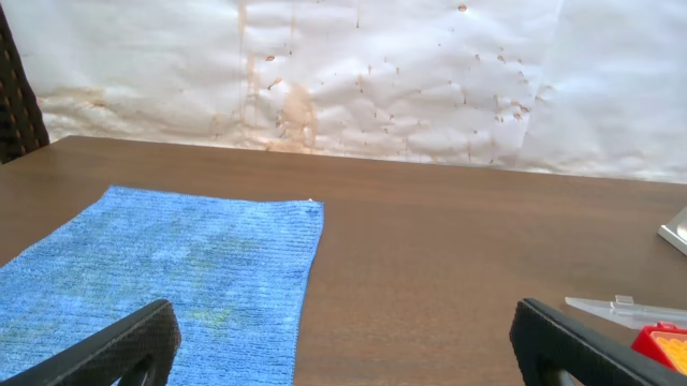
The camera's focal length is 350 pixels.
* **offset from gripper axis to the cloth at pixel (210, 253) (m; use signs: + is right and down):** -0.150, 0.150
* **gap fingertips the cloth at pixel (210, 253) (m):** 0.310
